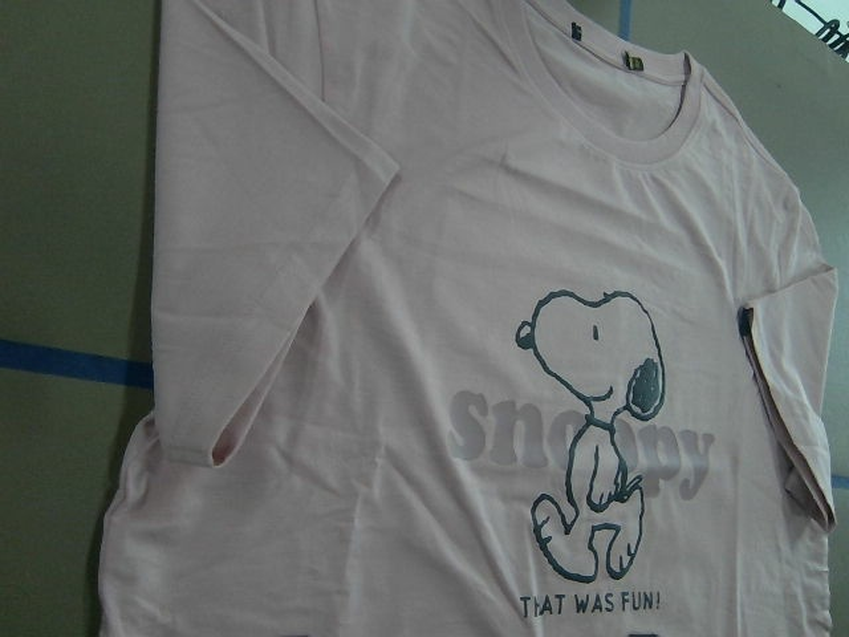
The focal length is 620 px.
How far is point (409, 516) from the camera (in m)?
0.296
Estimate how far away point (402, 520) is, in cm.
29.4
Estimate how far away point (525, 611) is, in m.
0.321
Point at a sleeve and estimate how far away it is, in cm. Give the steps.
Location: (269, 185)
Edge pixels: (155, 231), (354, 237)
Span in pixels = √((354 − 155)² + (237 − 231)²) = 199 px
Actual span ≈ 8.9 cm
Distance = focal length × actual span / span in pixels = 620 × 8.9 / 199 = 27.7 cm
